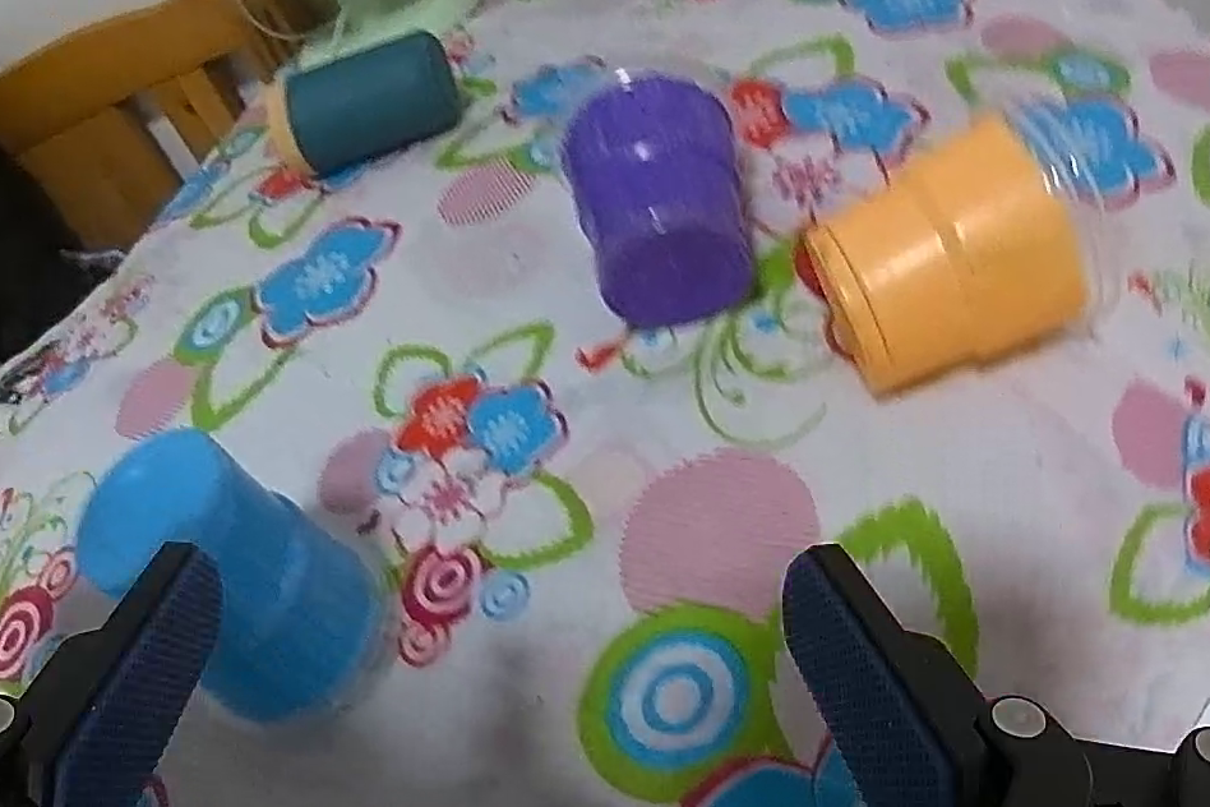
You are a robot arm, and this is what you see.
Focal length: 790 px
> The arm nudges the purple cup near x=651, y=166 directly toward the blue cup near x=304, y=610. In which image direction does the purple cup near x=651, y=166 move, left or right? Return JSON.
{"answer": "left"}
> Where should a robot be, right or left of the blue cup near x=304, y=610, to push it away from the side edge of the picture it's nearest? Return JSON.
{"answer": "left"}
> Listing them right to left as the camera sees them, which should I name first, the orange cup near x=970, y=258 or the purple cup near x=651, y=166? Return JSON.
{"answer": "the orange cup"}
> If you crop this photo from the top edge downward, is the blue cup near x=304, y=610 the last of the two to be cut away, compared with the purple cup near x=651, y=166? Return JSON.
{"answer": "yes"}
